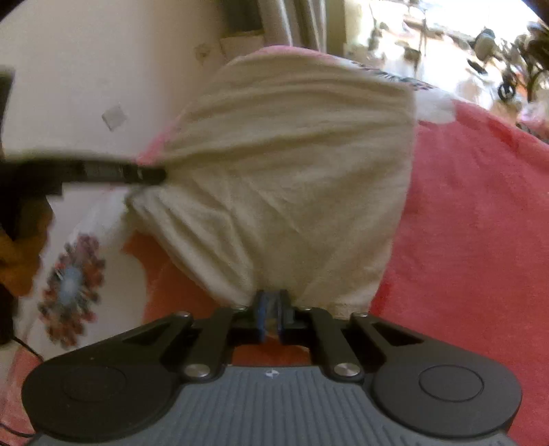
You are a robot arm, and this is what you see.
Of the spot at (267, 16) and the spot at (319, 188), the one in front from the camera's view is the spot at (319, 188).
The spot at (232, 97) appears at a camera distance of 8.2 inches.
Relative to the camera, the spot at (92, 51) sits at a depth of 20.8 inches.
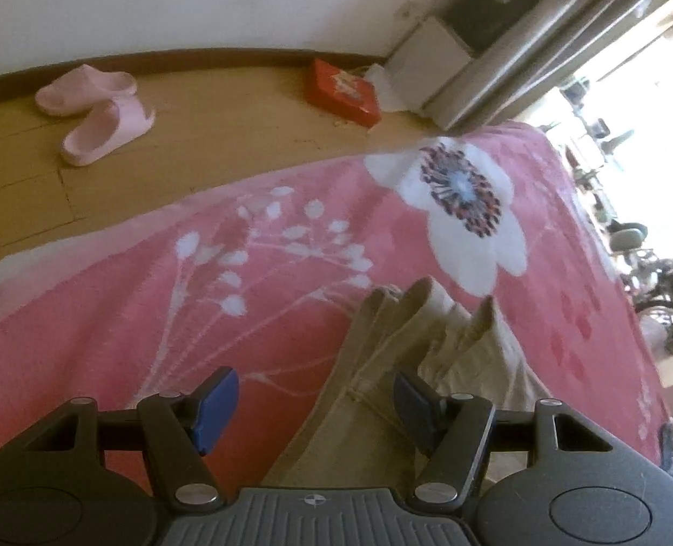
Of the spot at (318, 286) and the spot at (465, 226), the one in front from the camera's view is the spot at (318, 286).
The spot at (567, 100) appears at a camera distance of 64.4 inches.
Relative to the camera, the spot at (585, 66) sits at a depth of 59.3 inches.
